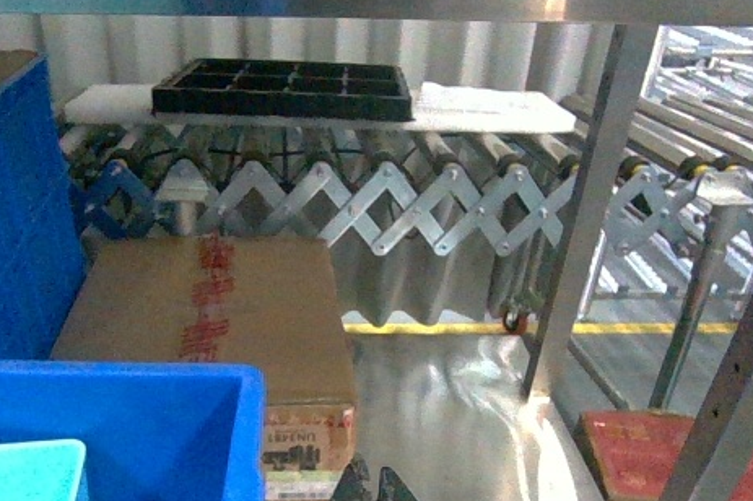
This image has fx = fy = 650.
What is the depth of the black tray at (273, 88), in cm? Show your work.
Actual size: about 47.4 cm
Endpoints: (161, 84), (407, 93)
Size in pixels = sqrt((407 - 161)^2 + (93 - 84)^2) = 246 px
Distance from the camera = focal length * actual size / size in pixels = 650 * 47.4 / 246 = 125.2 cm
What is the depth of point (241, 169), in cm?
112.8
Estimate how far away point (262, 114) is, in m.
1.223
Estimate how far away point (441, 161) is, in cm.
115.9
